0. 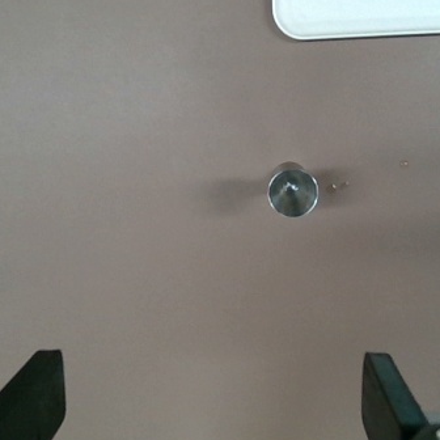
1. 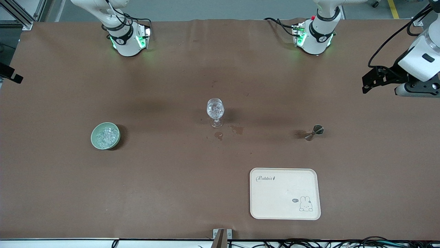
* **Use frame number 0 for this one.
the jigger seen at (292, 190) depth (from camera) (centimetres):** 57.7
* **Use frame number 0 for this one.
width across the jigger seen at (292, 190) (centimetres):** 6.0
